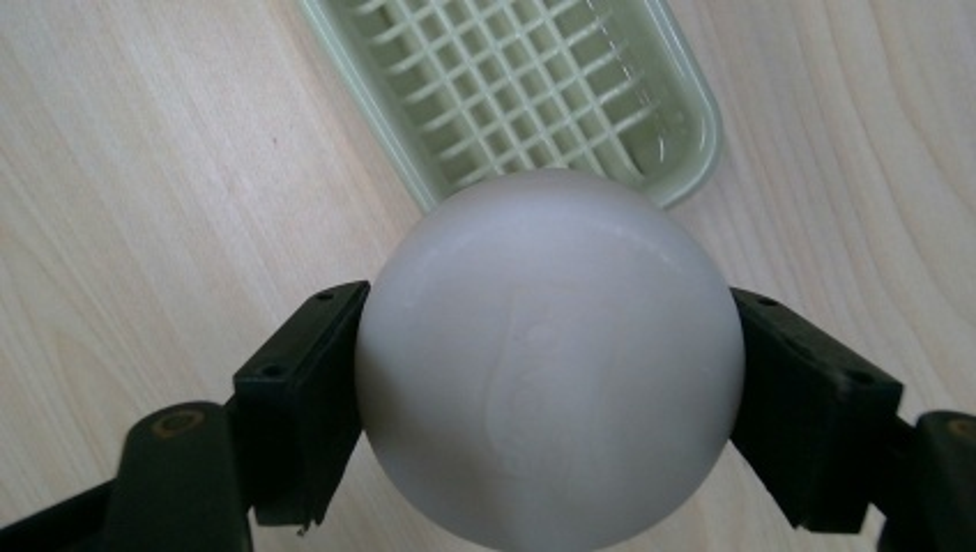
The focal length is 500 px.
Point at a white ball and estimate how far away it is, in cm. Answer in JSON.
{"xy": [551, 350], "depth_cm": 7.1}
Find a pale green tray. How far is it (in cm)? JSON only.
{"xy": [507, 86], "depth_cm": 15.0}
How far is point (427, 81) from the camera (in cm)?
14.9
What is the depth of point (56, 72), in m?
0.17
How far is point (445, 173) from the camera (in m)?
0.15
